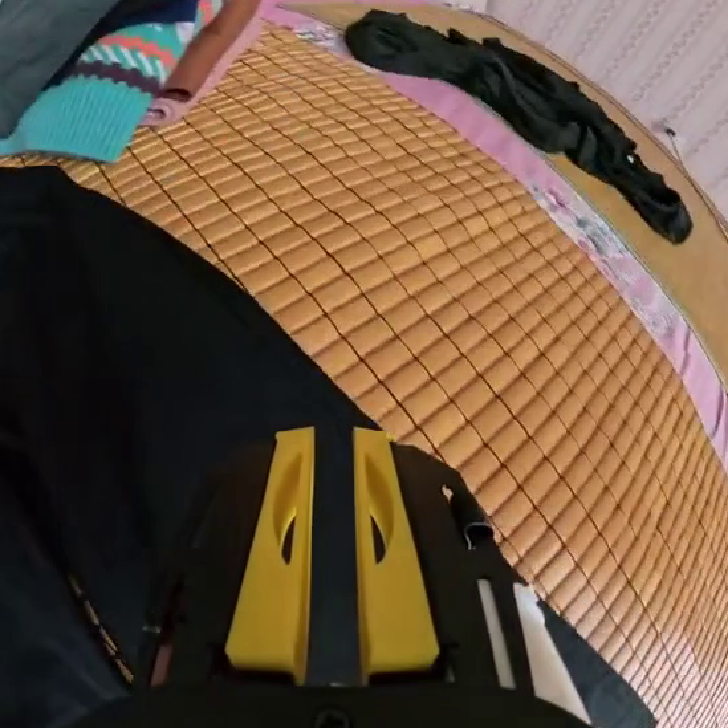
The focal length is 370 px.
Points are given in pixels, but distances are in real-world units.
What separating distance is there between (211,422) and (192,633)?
0.19 meters

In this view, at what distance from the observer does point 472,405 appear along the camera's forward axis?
291mm

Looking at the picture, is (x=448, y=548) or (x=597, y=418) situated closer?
(x=448, y=548)

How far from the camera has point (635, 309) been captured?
1.367ft

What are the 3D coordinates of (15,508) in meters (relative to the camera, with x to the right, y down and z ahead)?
(-0.237, 0.087, 0.169)

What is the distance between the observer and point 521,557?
9.76 inches

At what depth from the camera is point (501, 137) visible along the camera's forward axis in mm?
501

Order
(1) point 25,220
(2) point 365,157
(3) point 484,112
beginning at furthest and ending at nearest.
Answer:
(3) point 484,112
(2) point 365,157
(1) point 25,220

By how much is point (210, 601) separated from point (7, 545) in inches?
9.56

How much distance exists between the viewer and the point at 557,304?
0.37 meters

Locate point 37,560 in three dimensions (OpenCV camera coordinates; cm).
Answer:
(-21.4, 11.8, 16.0)

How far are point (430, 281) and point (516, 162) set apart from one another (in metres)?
0.30

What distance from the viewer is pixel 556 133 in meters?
0.51

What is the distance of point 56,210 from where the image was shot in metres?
0.27

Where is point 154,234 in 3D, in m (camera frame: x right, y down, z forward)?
(-0.178, -0.119, 0.287)

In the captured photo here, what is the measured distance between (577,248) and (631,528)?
32.9 centimetres

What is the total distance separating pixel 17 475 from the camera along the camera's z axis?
17.9 centimetres

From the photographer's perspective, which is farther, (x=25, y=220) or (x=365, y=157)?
(x=365, y=157)

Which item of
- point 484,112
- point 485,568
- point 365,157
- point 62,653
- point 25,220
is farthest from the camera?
point 484,112

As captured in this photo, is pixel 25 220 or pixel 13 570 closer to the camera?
pixel 13 570

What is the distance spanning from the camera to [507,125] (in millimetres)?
529

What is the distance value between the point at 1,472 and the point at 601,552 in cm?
48.7

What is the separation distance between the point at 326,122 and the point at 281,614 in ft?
1.61
